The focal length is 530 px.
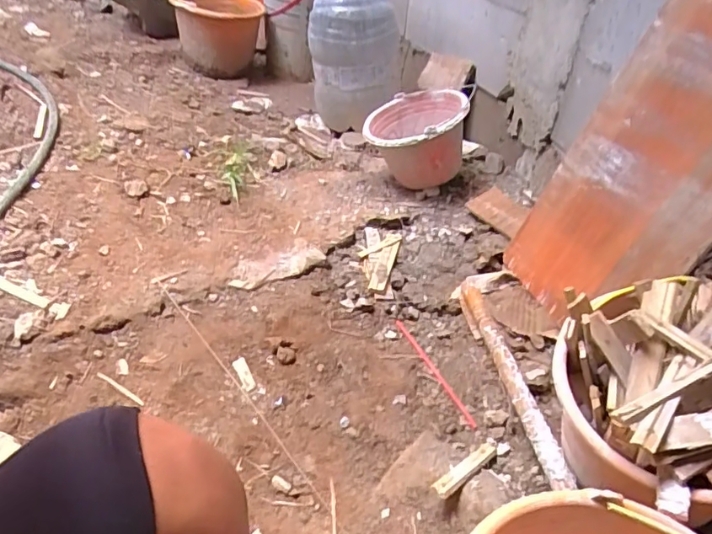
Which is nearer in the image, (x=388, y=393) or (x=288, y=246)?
(x=388, y=393)

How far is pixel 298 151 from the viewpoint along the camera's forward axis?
1.591m

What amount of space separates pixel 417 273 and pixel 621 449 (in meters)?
0.588

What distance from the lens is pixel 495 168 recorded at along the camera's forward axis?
4.765 ft

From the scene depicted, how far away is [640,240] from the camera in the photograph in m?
0.864

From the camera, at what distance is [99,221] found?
1.187 m

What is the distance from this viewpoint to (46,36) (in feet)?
6.556

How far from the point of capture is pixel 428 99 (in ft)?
4.537

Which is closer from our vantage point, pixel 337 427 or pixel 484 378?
pixel 337 427

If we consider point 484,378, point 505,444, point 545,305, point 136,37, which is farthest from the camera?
point 136,37

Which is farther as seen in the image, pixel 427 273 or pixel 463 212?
pixel 463 212

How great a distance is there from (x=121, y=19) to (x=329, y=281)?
6.199 ft

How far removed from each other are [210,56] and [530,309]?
153.8 centimetres

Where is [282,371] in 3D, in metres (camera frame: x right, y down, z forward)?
(-0.125, 0.179, 0.909)

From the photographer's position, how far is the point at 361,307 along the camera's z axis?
1.026m

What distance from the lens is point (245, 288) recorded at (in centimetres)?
103.3

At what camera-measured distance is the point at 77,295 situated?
1.002 m

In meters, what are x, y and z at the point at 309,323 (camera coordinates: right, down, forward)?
(-0.086, 0.106, 0.993)

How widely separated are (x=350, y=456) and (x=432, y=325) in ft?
1.099

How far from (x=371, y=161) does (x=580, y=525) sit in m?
1.164

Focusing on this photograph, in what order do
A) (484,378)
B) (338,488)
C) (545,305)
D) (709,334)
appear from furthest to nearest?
(545,305), (484,378), (338,488), (709,334)

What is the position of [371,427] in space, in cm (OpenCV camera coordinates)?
(2.4, 25.1, 83.3)

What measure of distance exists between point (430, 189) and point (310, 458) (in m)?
0.794
